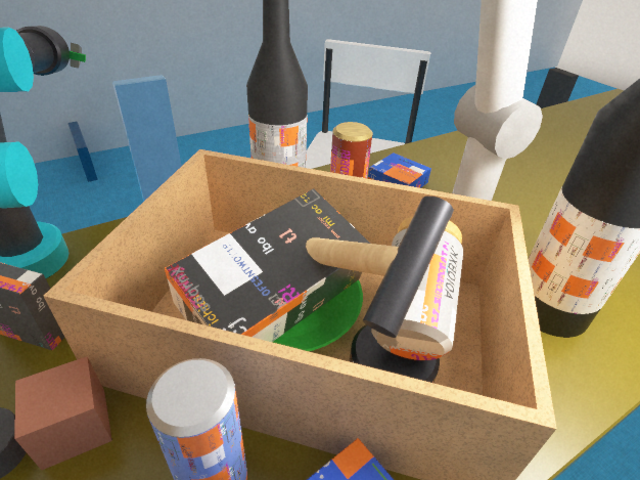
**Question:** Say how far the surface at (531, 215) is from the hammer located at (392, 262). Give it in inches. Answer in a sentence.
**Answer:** The surface at (531, 215) and the hammer located at (392, 262) are 17.3 inches apart.

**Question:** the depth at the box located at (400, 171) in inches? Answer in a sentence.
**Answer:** The scene depth at the box located at (400, 171) is 27.3 inches.

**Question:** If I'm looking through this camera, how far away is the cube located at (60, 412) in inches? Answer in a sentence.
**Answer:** From the look of it, the cube located at (60, 412) is 13.0 inches from the camera.

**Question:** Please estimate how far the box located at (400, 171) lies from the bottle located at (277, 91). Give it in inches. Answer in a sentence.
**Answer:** The distance from the box located at (400, 171) to the bottle located at (277, 91) is 10.7 inches.

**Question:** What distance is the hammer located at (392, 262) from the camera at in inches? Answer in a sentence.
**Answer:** The z-distance from the camera to the hammer located at (392, 262) is 12.7 inches.

